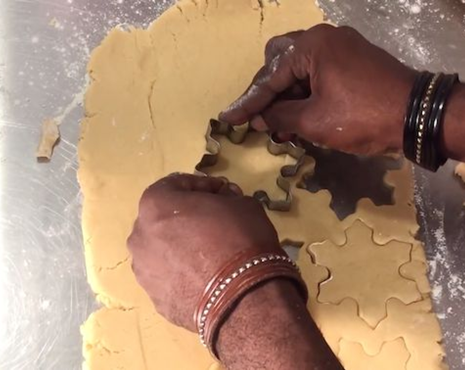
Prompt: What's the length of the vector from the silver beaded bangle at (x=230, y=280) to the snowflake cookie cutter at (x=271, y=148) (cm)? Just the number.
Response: 19.0

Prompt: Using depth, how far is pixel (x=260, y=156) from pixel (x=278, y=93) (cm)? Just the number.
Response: 7.0

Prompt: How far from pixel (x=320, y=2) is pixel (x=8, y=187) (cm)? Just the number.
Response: 30.5

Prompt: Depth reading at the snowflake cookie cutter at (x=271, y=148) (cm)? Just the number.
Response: 87.4

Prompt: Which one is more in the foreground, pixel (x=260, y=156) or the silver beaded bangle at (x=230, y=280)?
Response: silver beaded bangle at (x=230, y=280)

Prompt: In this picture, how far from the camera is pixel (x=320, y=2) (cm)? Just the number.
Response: 95.7

